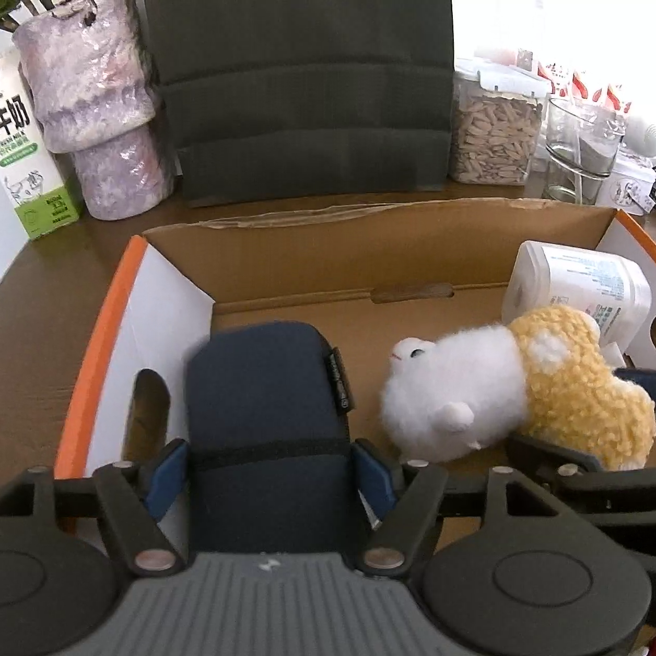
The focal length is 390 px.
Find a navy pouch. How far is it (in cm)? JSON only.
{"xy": [269, 387], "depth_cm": 15.4}
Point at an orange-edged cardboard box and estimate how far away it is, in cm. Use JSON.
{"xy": [102, 355], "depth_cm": 15.4}
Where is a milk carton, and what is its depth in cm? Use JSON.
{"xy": [13, 152], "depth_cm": 31.6}
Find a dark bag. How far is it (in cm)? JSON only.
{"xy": [306, 100], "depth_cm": 28.5}
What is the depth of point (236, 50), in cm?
25.3
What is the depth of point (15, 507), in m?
0.07
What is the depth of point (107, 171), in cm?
33.9
